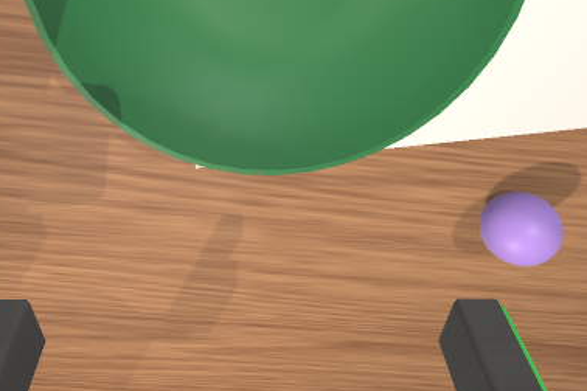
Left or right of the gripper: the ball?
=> right
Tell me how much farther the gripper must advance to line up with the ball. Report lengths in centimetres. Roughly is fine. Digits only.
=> 11
